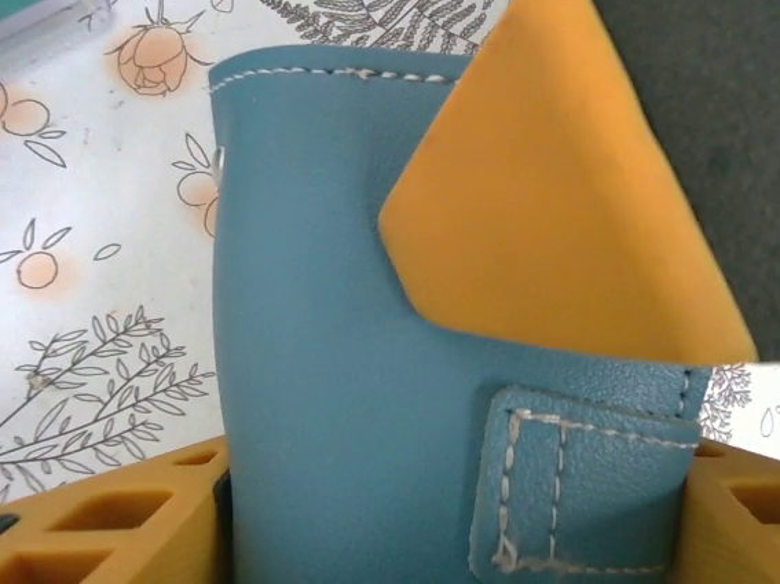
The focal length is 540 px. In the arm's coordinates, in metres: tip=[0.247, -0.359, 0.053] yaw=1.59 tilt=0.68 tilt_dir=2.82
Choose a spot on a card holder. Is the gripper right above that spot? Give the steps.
Card holder: pixel (330, 337)
Where the gripper would land: (445, 455)
Gap right in the image ≈ -0.022 m
Gap up in the image ≈ 0.019 m
Image right, in the arm's axes = (cos(yaw), sin(yaw)) = (cos(1.59), sin(1.59)) = (-0.019, 1.000)
Image up, in the arm's axes = (-sin(yaw), cos(yaw)) = (-1.000, -0.019)
Move = gap right × image right + gap up × image up = -0.022 × (-0.019, 1.000) + 0.019 × (-1.000, -0.019) = (-0.019, -0.022) m
Target = tip + move = (0.247, -0.359) + (-0.019, -0.022) = (0.228, -0.381) m
Length of the move = √((-0.019)² + (-0.022)²) = 0.029 m
Lined up (within 0.02 m)? 0.029 ≥ 0.02, so no
